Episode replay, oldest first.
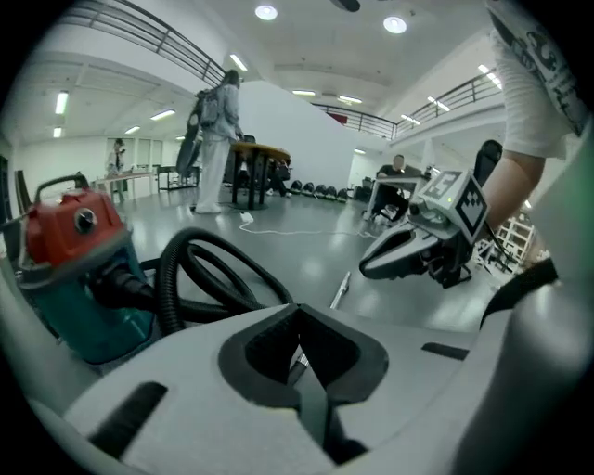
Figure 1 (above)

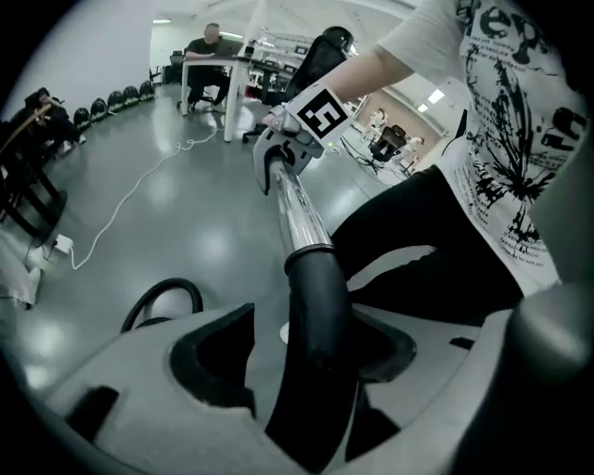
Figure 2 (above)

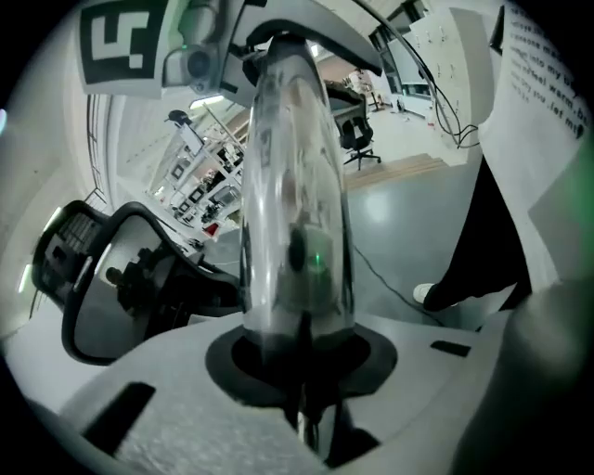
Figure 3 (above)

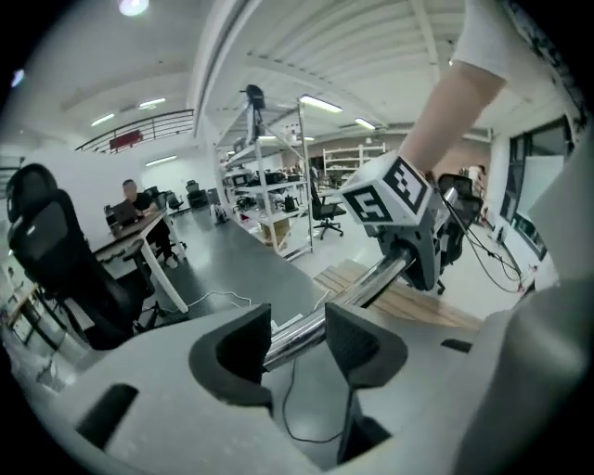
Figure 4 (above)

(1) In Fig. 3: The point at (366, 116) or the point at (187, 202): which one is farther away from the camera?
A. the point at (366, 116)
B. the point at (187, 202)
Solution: B.
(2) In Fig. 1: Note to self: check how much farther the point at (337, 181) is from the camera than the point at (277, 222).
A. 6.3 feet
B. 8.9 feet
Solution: B.
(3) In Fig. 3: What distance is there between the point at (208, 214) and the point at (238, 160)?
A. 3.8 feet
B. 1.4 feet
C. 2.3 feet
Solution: A.
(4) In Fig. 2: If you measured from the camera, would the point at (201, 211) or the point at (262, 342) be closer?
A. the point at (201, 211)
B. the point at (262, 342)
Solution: B.
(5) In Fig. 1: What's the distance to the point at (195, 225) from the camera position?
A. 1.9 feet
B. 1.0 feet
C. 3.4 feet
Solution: C.
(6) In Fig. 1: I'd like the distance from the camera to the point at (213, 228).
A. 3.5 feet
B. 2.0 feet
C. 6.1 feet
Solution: A.
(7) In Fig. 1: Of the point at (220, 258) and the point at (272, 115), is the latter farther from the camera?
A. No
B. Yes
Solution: B.
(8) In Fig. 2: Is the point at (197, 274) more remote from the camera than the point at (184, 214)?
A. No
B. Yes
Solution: A.
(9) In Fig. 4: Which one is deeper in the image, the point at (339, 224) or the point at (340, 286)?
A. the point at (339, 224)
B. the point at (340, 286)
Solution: A.
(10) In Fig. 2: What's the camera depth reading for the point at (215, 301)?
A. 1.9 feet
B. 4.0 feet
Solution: A.
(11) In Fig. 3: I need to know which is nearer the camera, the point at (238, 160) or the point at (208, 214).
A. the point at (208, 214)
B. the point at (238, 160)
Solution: B.
